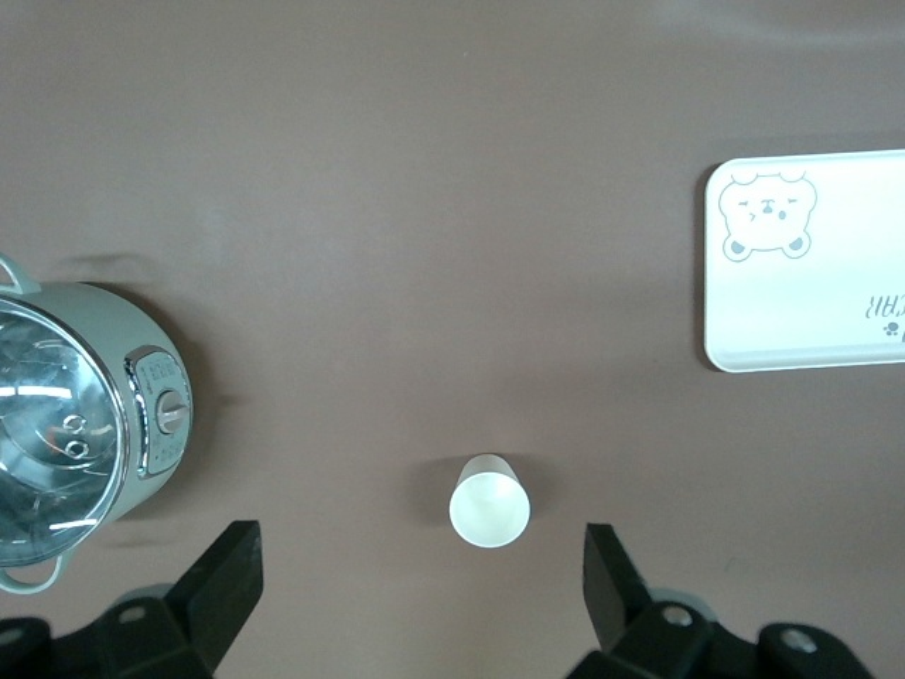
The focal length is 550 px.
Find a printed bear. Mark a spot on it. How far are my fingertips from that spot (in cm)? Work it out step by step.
Where the fingertips would meet: pixel (422, 553), depth ≈ 16.4 cm
Printed bear: pixel (768, 208), depth ≈ 56.7 cm
Ahead = object depth − fingertip depth = 56.7 − 16.4 = 40.3 cm
Right of the fingertips ≈ 33.5 cm
Down from the fingertips ≈ -20.5 cm
Distance = √(ahead² + right² + down²) = √(40.3² + 33.5² + (-20.5)²) = 56.3 cm
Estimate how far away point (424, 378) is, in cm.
59.3
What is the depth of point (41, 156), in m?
0.56
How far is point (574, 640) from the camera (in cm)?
63.8
